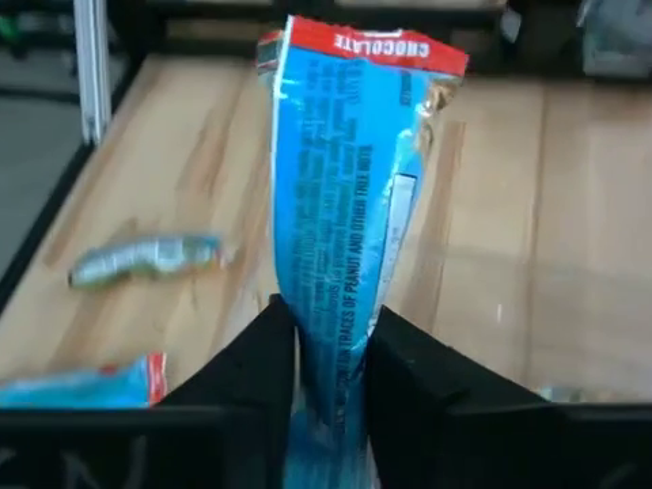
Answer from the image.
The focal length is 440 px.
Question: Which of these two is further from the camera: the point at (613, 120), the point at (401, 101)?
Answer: the point at (613, 120)

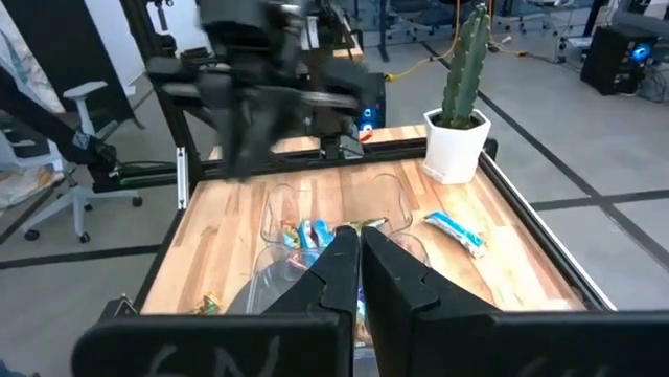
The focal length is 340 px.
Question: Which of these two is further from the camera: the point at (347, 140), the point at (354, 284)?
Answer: the point at (347, 140)

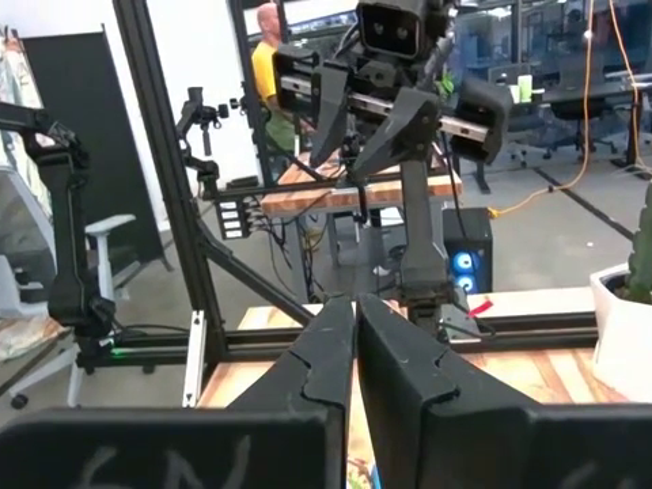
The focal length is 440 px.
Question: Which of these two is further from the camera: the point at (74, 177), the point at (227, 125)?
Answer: the point at (227, 125)

